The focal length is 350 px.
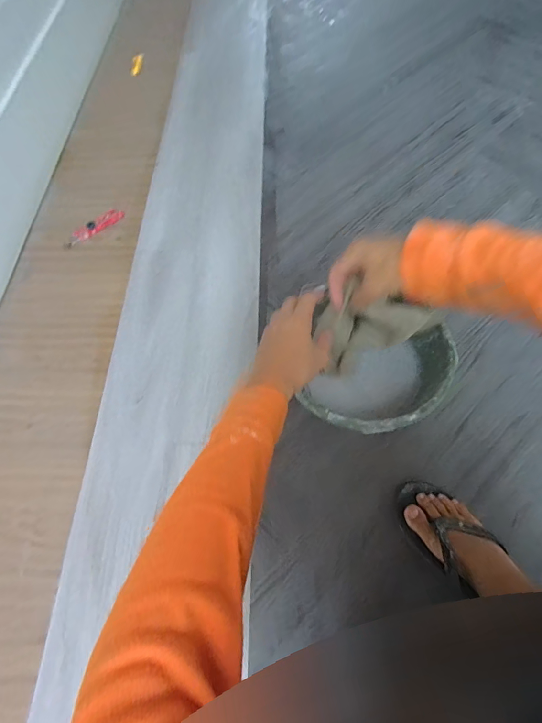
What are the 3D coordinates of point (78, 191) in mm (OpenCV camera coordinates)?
(-555, -491, 1015)

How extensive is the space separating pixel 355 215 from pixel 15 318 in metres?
0.828

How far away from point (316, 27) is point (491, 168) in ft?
3.130

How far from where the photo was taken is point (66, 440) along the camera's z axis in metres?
0.675

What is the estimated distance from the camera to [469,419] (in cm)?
64.0

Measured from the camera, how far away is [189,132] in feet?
3.648

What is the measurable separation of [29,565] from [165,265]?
0.628 meters

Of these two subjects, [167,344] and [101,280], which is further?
[101,280]

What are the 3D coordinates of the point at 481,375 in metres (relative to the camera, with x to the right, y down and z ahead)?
(0.396, 0.026, 0.664)

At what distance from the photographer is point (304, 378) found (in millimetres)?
390

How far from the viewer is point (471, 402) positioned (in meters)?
0.652

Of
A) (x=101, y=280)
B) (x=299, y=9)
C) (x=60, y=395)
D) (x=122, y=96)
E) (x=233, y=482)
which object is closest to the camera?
(x=233, y=482)

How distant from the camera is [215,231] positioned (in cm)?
87.0

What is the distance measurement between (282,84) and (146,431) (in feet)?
3.813

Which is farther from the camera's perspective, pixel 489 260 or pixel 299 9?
pixel 299 9

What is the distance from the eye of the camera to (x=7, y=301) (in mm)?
805

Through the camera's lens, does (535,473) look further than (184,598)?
Yes

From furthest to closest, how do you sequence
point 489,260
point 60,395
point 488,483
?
point 60,395 > point 488,483 > point 489,260

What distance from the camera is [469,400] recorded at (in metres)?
0.653

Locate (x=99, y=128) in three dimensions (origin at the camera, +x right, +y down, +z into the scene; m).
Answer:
(-0.557, -0.758, 1.145)

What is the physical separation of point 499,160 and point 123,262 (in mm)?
1023

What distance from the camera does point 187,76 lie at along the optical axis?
4.056ft

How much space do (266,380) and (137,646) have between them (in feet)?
0.767
